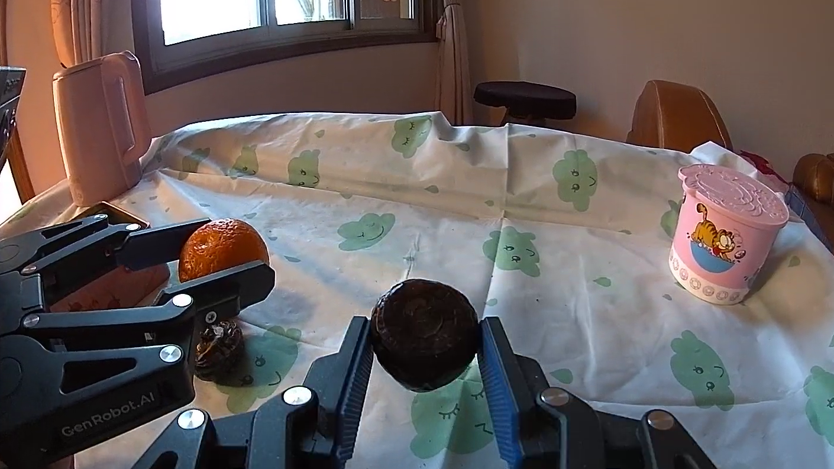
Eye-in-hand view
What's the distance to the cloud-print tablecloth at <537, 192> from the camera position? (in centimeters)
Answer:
32.5
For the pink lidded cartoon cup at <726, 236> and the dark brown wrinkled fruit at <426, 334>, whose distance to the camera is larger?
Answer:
pink lidded cartoon cup
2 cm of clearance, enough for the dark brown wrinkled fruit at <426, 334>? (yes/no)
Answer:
no
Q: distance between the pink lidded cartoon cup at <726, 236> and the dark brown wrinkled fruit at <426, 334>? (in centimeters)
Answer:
22.9
